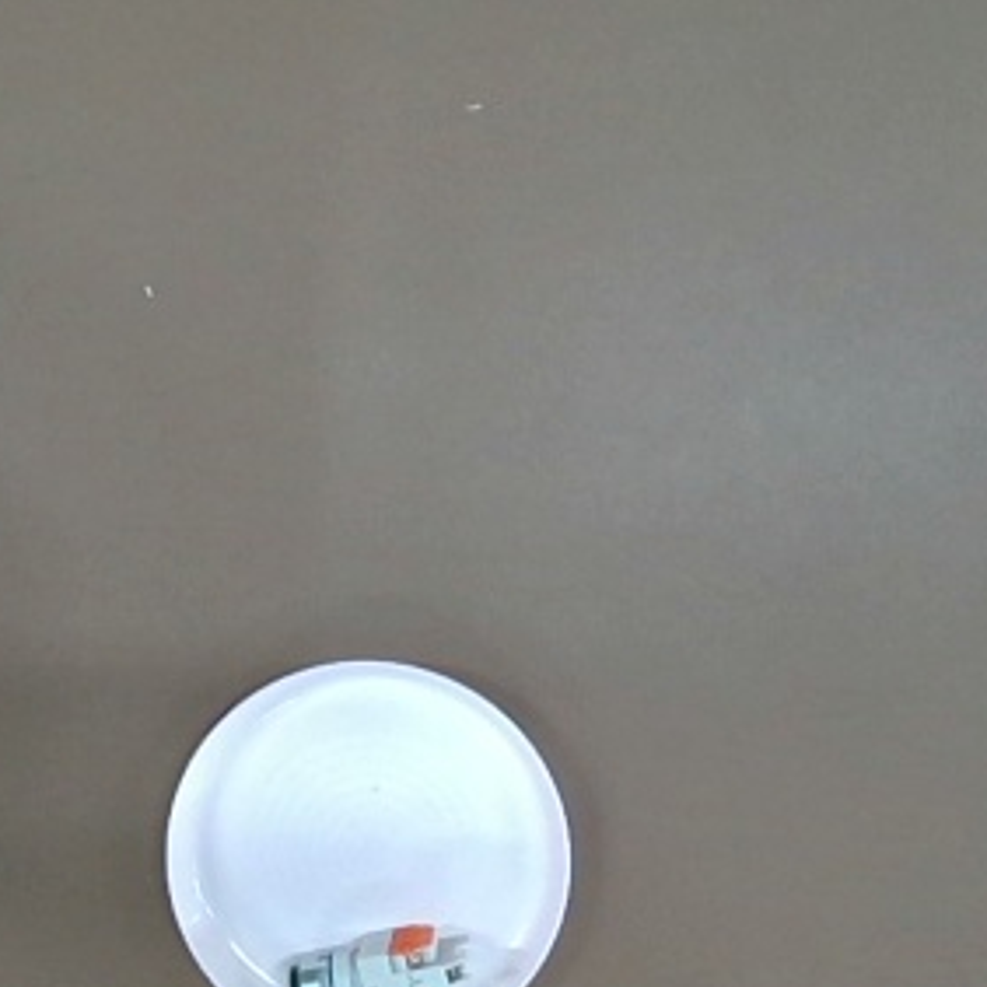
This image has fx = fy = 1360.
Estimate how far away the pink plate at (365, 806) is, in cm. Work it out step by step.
Physical span: about 18.5 cm
Opposite edges: (166, 861), (572, 861)
Apparent span = 572 - 166 = 406 px
Distance = focal length * physical span / apparent span = 1360 * 18.5 / 406 = 62.0 cm
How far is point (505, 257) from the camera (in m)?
0.605
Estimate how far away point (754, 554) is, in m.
0.612
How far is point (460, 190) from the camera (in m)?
0.603
